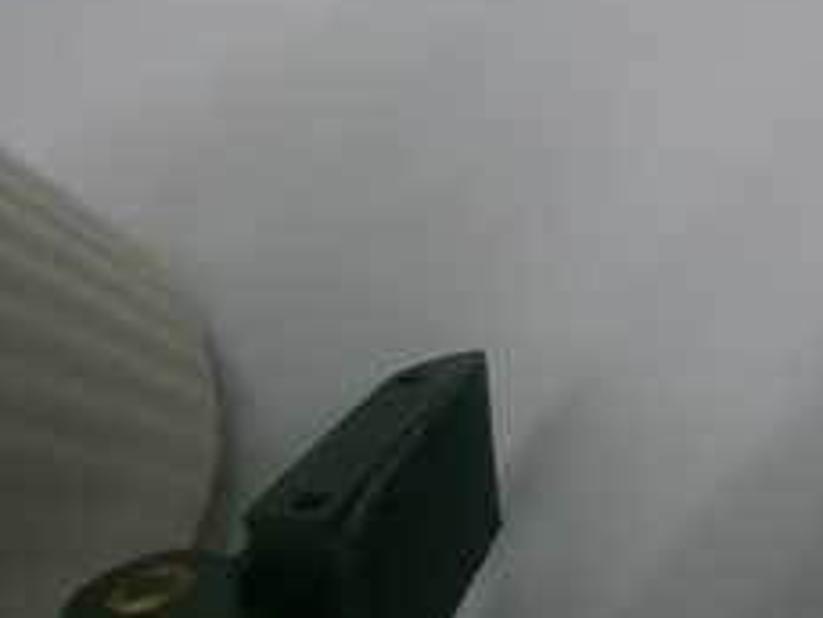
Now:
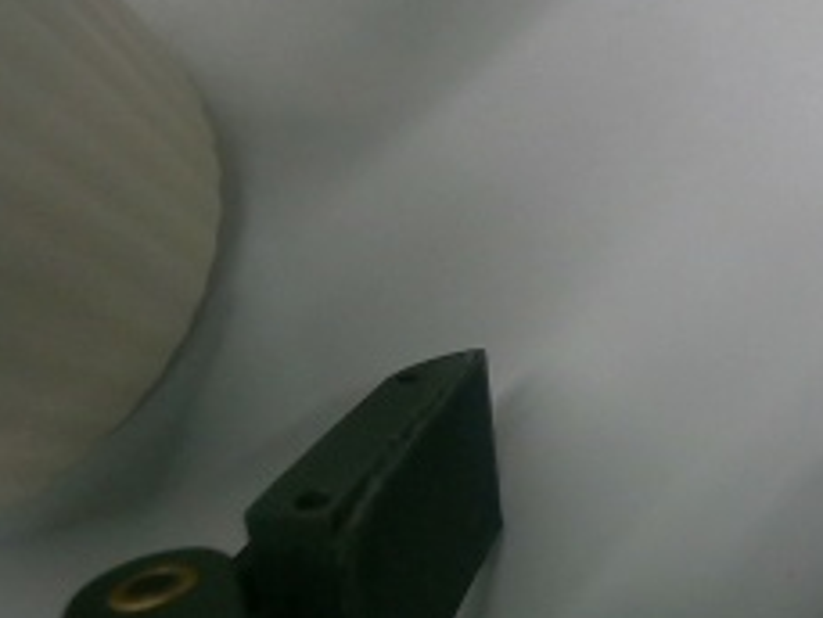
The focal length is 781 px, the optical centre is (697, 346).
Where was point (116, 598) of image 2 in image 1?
on the gripper
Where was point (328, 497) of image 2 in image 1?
on the gripper
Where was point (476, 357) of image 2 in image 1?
on the gripper
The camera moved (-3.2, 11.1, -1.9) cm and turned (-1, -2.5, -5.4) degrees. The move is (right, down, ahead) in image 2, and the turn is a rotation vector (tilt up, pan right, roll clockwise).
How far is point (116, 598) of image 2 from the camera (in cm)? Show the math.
In image 1: it moves with the camera, so can't triangulate
Estimated depth ≈ 5.8 cm
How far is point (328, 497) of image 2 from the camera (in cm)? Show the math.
In image 1: it moves with the camera, so can't triangulate
Estimated depth ≈ 6.2 cm
